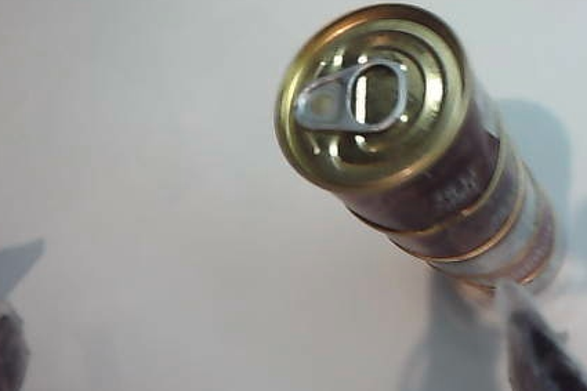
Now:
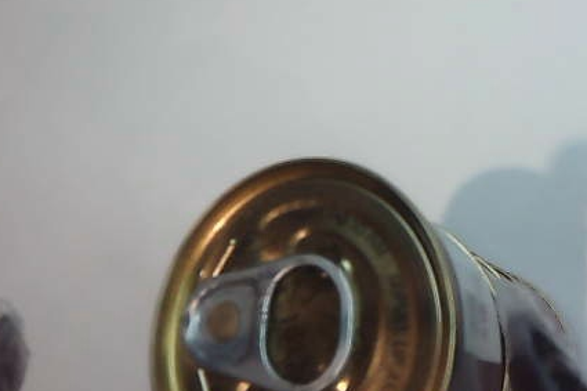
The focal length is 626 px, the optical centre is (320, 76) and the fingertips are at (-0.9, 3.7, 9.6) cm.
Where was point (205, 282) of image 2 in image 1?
[306, 86]
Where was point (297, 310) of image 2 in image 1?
[369, 90]
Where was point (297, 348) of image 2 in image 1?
[371, 110]
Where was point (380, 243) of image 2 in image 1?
[423, 49]
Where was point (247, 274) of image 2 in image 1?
[336, 76]
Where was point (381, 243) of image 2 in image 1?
[424, 49]
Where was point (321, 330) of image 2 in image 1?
[385, 98]
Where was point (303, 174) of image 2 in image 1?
[372, 17]
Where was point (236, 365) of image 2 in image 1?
[332, 123]
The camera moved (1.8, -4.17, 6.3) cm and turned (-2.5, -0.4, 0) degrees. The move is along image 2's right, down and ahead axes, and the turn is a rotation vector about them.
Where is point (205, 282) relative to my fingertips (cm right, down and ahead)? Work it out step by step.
Match in image 1: (306, 86)
Lens distortion: small
Corrected for the turn = (306, 86) rotated by (2.5, 0.4, 0) degrees = (310, 59)
Parallax in y = 59 - 282 = -223 px
Pixels from centre = 59 - 76 = -17 px
Depth = (focal length * move down - pixels from centre * move ahead) / parallax = (626 * (-4.17) - (-17) * 6.3) / (-223) = (-2610.42 - (-107.1)) / (-223) = -2503.32 / (-223) = 11.2 cm
Right of the camera = (x - centre x) * depth / focal length = (205 - 320) * 11.2 / 626 = -2.1 cm
Down from the camera = (y - centre y) * depth / focal length = (282 - 76) * 11.2 / 626 = 3.7 cm
Offset = (right, down, depth) - fingertips = (-2.1, 3.7, 11.2) - (-0.9, 3.7, 9.6) = (-1.2, 0.0, 1.6) cm
Would the fingertips close on that exact spot? maybe
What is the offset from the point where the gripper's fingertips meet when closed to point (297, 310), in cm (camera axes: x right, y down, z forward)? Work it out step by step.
Match in image 1: (369, 90)
Lens distortion: small
Corrected for the turn = (369, 90) rotated by (2.5, 0.4, 0) degrees = (373, 63)
Parallax in y = 63 - 310 = -247 px
Pixels from centre = 63 - 76 = -13 px
Depth = (focal length * move down - pixels from centre * move ahead) / parallax = (626 * (-4.17) - (-13) * 6.3) / (-247) = (-2610.42 - (-81.9)) / (-247) = -2528.52 / (-247) = 10.2 cm
Right of the camera = (x - centre x) * depth / focal length = (297 - 320) * 10.2 / 626 = -0.4 cm
Down from the camera = (y - centre y) * depth / focal length = (310 - 76) * 10.2 / 626 = 3.8 cm
Offset = (right, down, depth) - fingertips = (-0.4, 3.8, 10.2) - (-0.9, 3.7, 9.6) = (0.5, 0.1, 0.6) cm
Would the fingertips close on that exact spot? maybe
